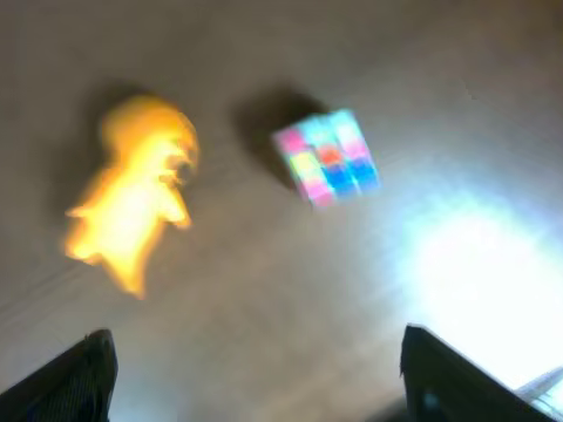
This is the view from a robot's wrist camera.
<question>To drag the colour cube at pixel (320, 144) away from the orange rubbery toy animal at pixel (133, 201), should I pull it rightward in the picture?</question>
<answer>Yes</answer>
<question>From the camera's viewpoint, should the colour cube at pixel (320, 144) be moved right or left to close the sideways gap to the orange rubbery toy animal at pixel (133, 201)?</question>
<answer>Left</answer>
